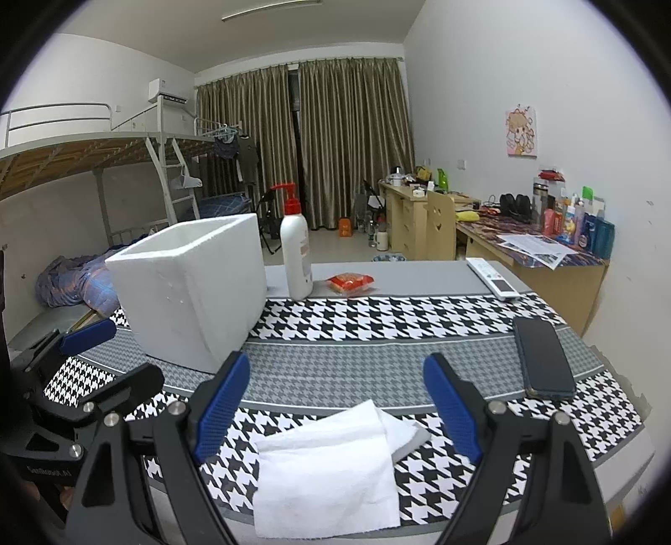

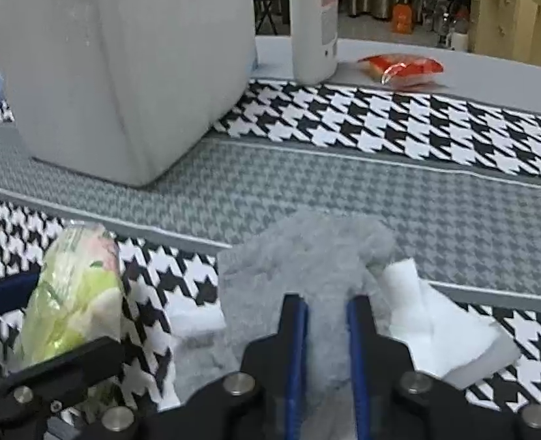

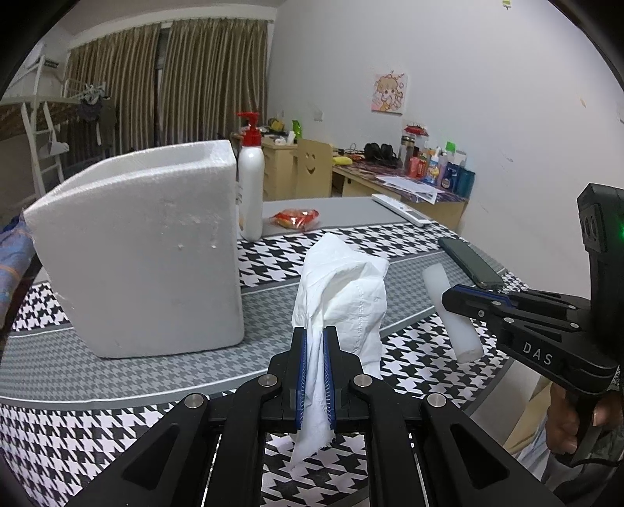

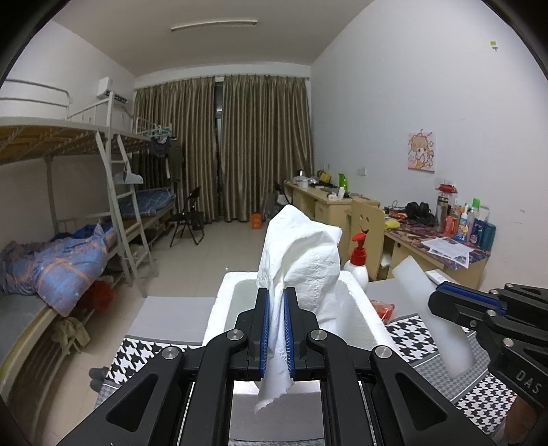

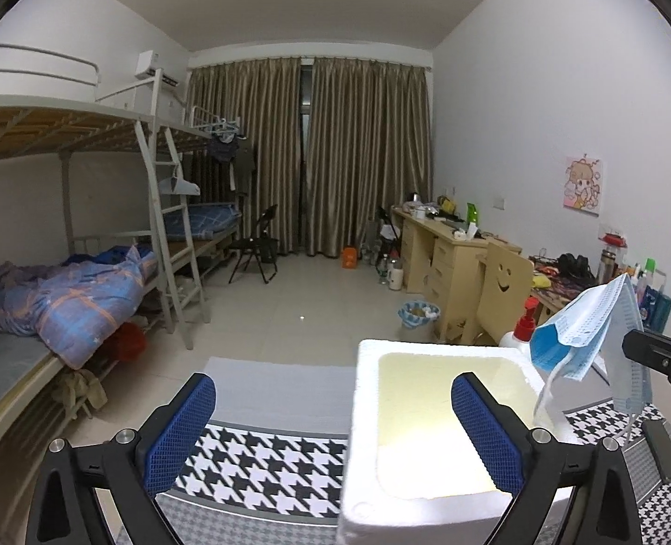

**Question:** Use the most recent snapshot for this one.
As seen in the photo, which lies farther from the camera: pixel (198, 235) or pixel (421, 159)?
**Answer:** Pixel (421, 159).

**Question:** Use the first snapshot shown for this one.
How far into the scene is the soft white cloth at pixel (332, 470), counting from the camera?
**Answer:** Around 6.7 inches.

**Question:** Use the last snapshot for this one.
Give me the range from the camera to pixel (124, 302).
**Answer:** Around 41.0 inches.

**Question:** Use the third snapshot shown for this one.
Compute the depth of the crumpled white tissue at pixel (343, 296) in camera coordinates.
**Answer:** Around 5.7 inches.

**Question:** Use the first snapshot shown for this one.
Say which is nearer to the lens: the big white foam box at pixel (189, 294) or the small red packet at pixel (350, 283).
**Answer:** The big white foam box.

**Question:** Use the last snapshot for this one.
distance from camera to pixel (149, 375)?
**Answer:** Around 53.3 inches.

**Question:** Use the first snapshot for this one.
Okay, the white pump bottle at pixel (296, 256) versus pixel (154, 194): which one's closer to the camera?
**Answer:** The white pump bottle at pixel (296, 256).

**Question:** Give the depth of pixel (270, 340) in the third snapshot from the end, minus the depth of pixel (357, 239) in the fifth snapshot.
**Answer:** -139.9 inches.

